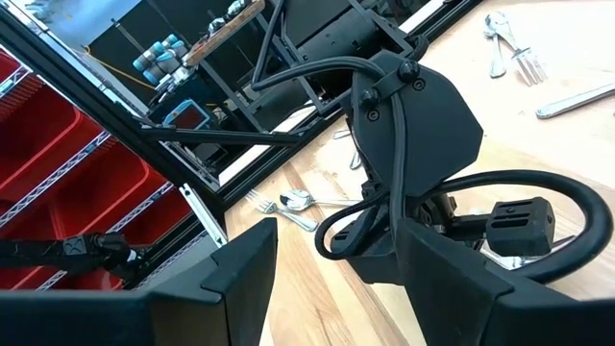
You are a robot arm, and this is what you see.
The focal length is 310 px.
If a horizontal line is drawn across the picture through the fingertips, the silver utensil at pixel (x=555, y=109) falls above it.
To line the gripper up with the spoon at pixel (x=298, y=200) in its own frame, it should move 2.9 cm to the left and 16.7 cm down.
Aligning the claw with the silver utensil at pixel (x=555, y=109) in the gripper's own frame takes 28.0 cm to the right and 0.1 cm up.
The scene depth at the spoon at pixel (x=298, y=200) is 51.9 cm.
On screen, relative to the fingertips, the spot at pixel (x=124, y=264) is lower.
